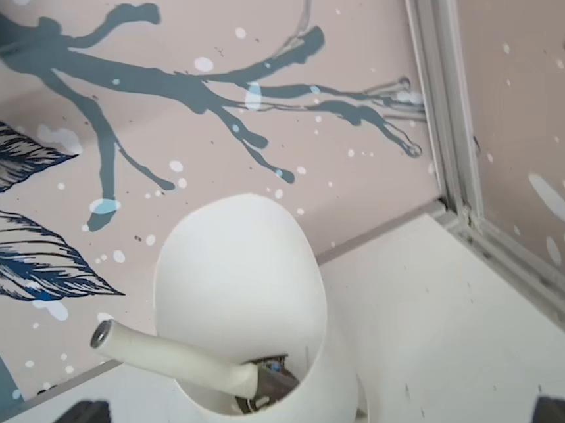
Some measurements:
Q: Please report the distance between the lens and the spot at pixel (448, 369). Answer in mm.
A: Approx. 371 millimeters.
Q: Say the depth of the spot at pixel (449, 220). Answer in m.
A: Approx. 0.548 meters.
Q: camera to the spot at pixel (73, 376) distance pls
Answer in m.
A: Approx. 0.519 meters.
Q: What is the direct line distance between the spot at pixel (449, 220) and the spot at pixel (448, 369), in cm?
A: Approx. 22.2 centimeters.
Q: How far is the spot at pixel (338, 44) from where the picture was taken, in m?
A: Approx. 0.514 meters.
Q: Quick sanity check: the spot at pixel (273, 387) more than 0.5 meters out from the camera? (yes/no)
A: No.
